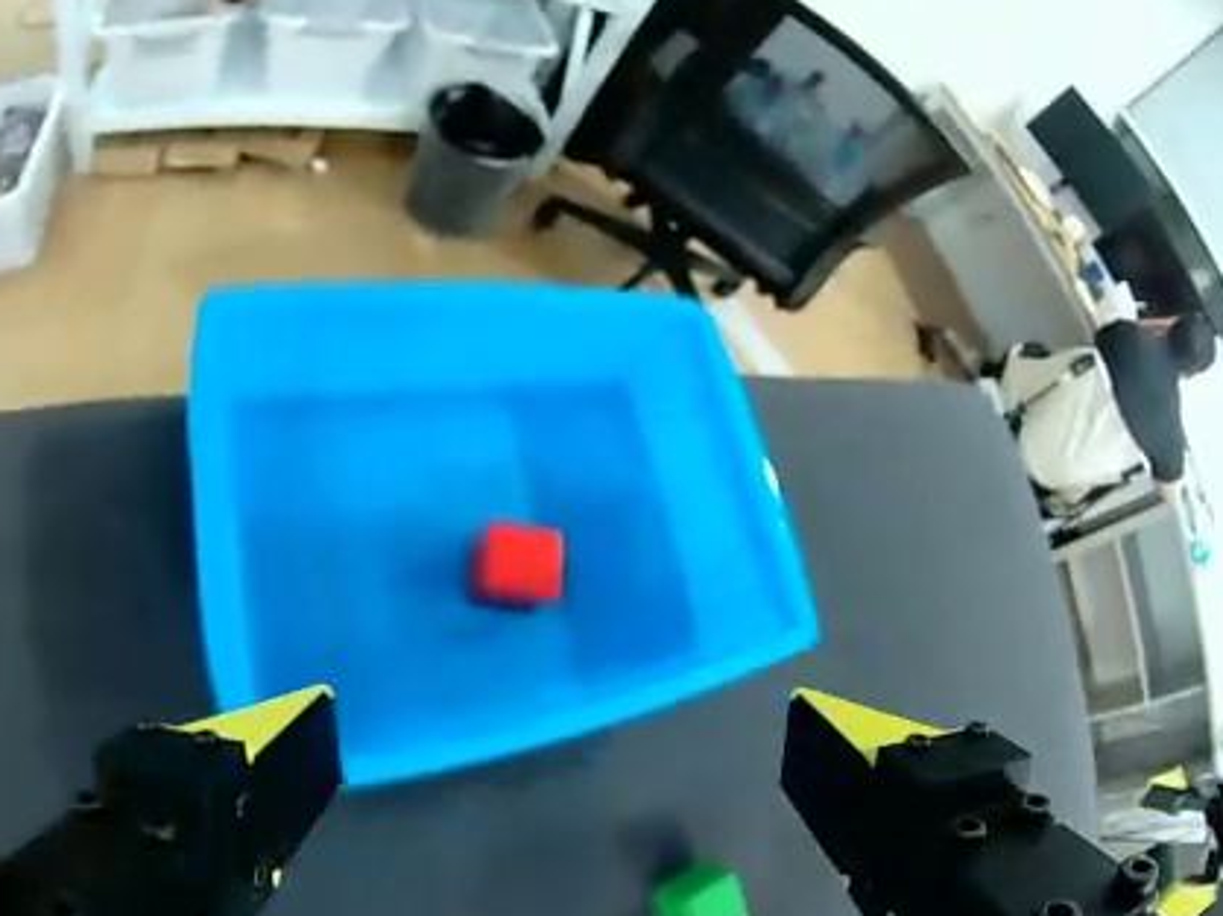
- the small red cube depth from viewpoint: 240 millimetres
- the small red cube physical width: 37 millimetres
